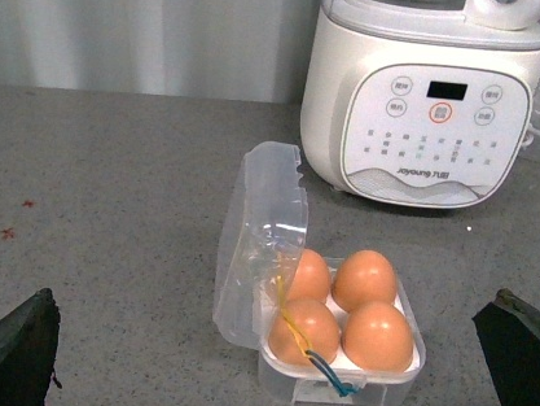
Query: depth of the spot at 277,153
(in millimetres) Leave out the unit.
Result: 268
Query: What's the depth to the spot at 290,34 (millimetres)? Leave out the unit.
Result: 676
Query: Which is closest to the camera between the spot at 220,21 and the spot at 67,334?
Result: spot at 67,334
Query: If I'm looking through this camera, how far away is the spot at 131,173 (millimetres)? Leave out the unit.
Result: 529
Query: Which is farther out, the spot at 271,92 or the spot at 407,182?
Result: spot at 271,92
